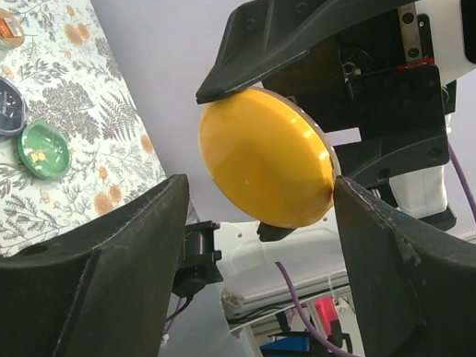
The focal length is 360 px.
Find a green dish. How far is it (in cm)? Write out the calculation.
Pixel: (42, 147)
Endpoints: (24, 130), (66, 172)
Size in the image = sqrt((66 - 24)^2 + (172 - 130)^2) = 59 px
Real size: about 7.0 cm
Distance from the camera = focal length * real size / size in the image = 360 * 7.0 / 59 = 42.7 cm
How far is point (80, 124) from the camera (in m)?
0.56
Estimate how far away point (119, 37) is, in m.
0.76
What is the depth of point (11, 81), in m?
0.45
